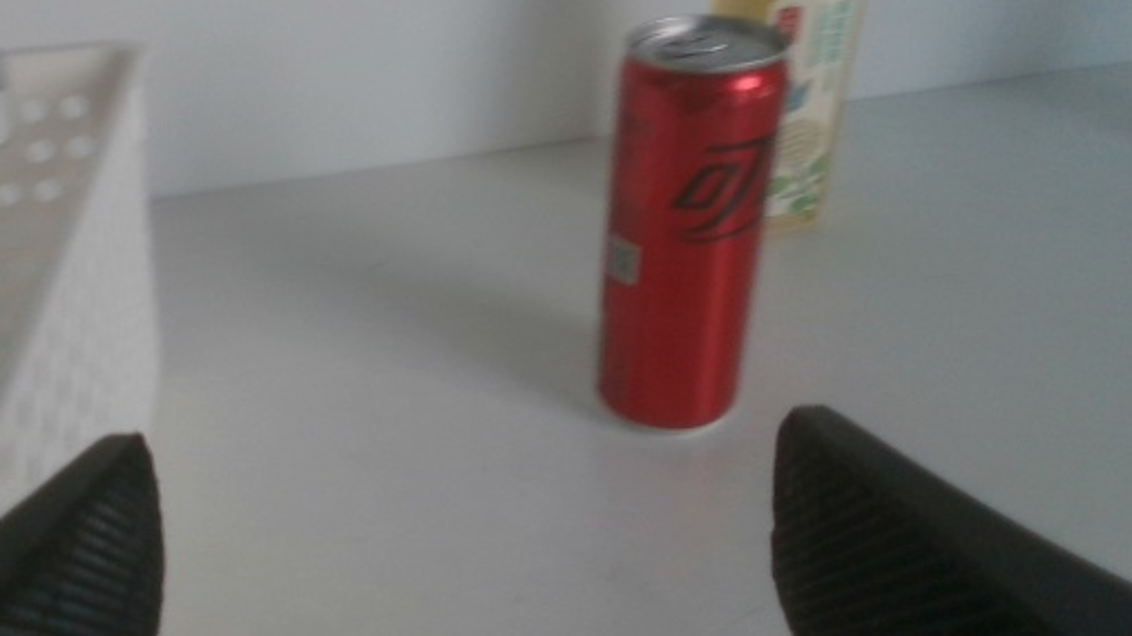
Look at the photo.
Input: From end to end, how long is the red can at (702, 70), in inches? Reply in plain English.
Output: The real-world length of the red can at (702, 70) comes to approximately 6.0 inches.
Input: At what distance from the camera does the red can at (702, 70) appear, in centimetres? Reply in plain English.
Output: From the viewpoint of this photo, the red can at (702, 70) is 31.8 centimetres away.
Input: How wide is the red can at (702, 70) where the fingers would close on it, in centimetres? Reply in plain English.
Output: The red can at (702, 70) is approximately 5.1 centimetres in width.
